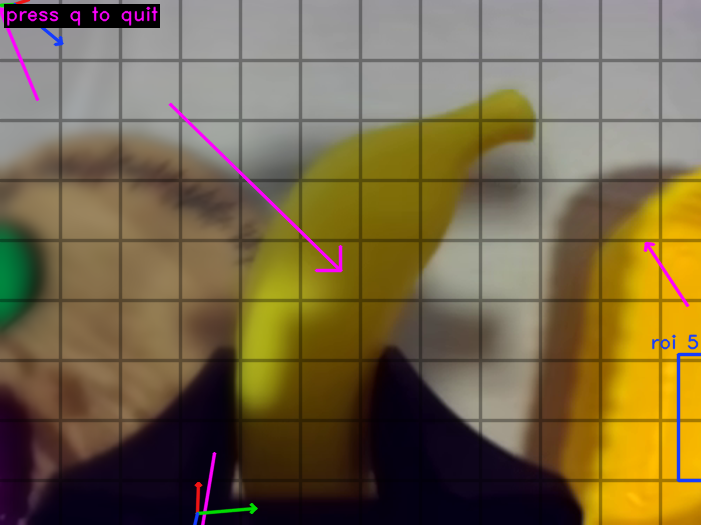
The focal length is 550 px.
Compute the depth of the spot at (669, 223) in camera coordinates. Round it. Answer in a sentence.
The range from the camera to the spot at (669, 223) is 11 inches.

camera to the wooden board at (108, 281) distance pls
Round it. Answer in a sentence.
Along the camera's viewing axis, the wooden board at (108, 281) is 12 inches out.

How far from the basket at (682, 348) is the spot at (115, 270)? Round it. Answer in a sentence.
A string stretched from the spot at (115, 270) to the basket at (682, 348) would measure 14 inches.

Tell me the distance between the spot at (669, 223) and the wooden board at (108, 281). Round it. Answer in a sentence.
The straight-line distance between the spot at (669, 223) and the wooden board at (108, 281) is 13 inches.

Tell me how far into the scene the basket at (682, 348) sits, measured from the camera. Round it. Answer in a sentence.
From the viewpoint of this photo, the basket at (682, 348) is 11 inches away.

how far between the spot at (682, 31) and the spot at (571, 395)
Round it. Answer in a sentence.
Measured point to point, the spot at (682, 31) and the spot at (571, 395) are 10 inches apart.

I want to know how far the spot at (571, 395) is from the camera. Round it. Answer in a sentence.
The scene depth at the spot at (571, 395) is 11 inches.

